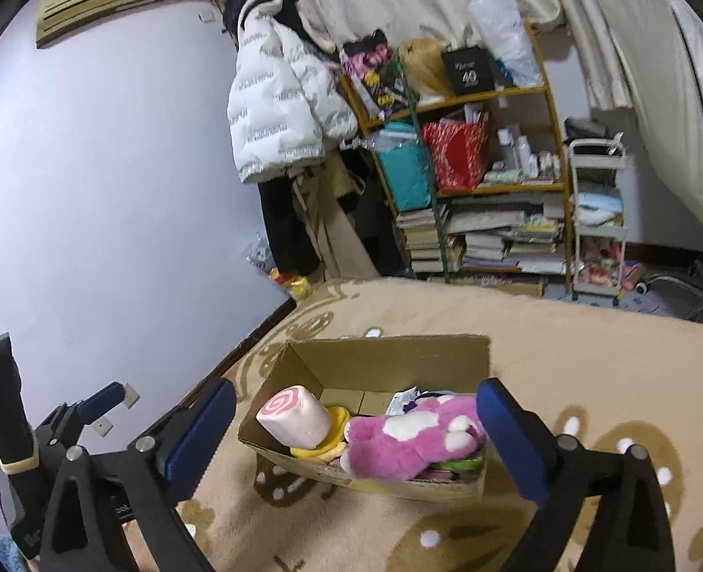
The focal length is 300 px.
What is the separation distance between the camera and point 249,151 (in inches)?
32.94

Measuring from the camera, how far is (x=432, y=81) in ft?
2.660

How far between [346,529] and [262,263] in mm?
1163

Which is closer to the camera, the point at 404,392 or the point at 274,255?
the point at 404,392

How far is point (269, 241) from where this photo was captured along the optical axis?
1221 mm

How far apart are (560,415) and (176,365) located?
137.3 centimetres

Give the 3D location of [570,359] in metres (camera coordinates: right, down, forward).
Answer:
(0.291, 0.095, 0.306)

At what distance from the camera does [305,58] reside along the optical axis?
841 mm

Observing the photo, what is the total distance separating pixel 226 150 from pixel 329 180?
1.798ft

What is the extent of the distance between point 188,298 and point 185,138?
732 mm

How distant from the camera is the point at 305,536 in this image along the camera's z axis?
9.65 inches

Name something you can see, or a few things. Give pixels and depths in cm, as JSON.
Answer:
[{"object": "pink bear plush", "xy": [410, 438], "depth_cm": 18.8}, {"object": "cardboard box", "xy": [386, 352], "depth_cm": 32.3}, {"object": "cluttered wooden shelf", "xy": [478, 169], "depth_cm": 90.9}, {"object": "beige patterned blanket", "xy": [597, 361], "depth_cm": 28.0}, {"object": "pink-and-white swirl roll plush", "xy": [292, 418], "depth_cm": 25.9}]

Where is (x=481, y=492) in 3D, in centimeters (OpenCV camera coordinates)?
(11.0, 17.3, 18.7)

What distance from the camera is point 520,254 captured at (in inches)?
39.26

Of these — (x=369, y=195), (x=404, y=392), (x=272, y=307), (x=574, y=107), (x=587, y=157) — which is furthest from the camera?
(x=272, y=307)

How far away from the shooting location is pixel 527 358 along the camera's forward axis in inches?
13.43

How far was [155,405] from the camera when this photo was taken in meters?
1.048

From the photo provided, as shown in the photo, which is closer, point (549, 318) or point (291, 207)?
point (549, 318)
